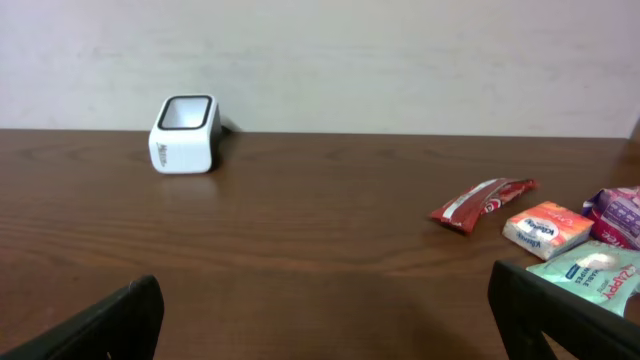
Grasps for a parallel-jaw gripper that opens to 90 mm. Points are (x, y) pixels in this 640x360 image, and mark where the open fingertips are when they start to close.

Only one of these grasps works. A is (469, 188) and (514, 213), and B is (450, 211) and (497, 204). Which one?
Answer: A

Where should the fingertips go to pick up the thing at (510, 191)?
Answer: [[447, 197], [501, 220]]

